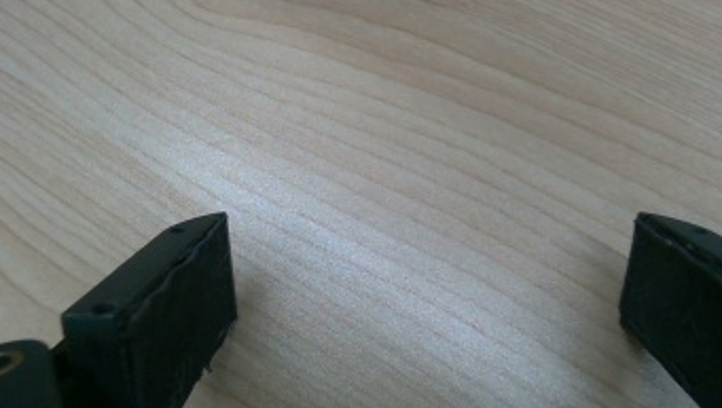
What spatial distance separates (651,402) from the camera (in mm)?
90

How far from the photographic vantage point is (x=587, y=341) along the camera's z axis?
0.313 feet

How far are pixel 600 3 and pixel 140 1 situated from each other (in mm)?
137

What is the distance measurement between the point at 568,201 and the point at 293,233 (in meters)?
0.066

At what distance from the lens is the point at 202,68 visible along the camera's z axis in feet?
0.426

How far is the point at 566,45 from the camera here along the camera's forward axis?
0.411ft

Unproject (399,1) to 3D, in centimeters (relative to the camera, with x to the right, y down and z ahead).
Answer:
(1.1, -6.0, 13.6)

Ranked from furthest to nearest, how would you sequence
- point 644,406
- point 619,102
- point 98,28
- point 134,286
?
1. point 98,28
2. point 619,102
3. point 644,406
4. point 134,286

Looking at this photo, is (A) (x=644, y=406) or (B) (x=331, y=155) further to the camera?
(B) (x=331, y=155)

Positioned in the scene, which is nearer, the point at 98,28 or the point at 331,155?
the point at 331,155

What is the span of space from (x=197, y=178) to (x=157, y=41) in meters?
0.048

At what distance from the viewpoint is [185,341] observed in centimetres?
7.1

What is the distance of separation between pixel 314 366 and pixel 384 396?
0.016m

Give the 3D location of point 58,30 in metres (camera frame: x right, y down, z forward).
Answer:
(-0.088, -0.051, 0.139)

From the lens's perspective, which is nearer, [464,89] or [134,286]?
[134,286]

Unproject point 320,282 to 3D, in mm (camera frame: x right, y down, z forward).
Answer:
(-9, 18, 105)

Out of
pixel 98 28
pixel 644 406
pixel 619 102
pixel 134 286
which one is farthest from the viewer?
pixel 98 28

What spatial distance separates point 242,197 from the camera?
0.114 m

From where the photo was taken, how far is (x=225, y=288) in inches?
3.33

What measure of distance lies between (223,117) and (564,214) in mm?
89

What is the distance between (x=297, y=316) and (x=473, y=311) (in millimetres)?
39

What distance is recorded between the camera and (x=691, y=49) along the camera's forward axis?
12.1 centimetres

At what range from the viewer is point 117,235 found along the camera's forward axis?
11.2 cm
